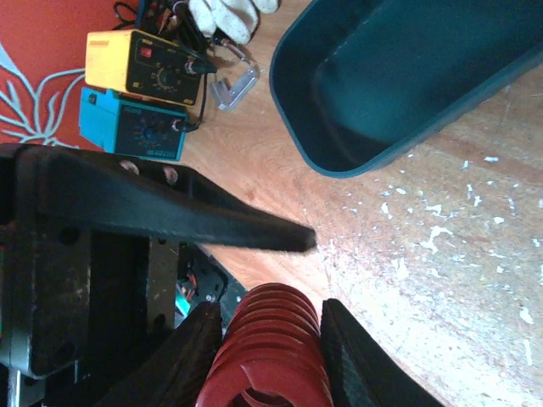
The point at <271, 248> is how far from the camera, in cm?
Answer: 9.3 centimetres.
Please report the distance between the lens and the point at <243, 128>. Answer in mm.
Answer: 452 millimetres.
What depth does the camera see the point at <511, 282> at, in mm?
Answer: 256 millimetres.
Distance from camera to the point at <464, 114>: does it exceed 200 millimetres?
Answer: Yes.
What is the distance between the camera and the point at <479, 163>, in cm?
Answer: 27.0 centimetres.
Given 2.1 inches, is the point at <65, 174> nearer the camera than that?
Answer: No.
